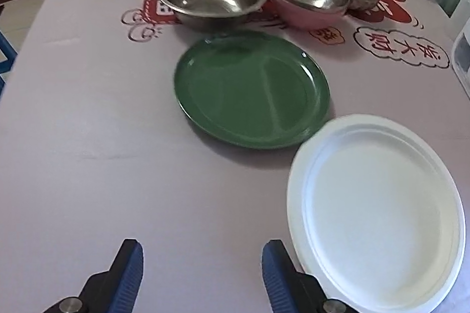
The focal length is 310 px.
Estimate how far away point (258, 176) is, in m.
0.30
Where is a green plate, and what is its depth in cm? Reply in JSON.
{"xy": [249, 87], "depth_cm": 34.0}
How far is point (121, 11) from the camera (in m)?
0.42
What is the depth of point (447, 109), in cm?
34.8
